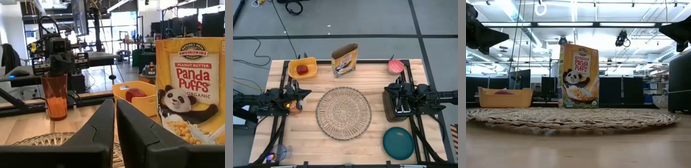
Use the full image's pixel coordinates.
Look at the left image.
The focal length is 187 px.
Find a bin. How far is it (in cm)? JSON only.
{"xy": [147, 101], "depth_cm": 60.9}
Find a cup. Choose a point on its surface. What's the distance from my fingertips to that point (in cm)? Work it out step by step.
Where the fingertips would meet: at (117, 105), depth ~ 10.9 cm
Cup: at (54, 96), depth ~ 63.2 cm
Ahead = object depth - fingertip depth = 63.2 - 10.9 = 52.3 cm
Right of the fingertips ~ -16.0 cm
Down from the fingertips ~ 5.7 cm
Straight-line distance = sqrt(ahead**2 + right**2 + down**2) = sqrt(52.3**2 + (-16.0)**2 + 5.7**2) = 55.0 cm
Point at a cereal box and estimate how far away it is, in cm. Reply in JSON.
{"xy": [202, 88], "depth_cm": 35.0}
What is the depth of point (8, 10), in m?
5.331
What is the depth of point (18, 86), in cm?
115.8
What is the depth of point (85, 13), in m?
1.164
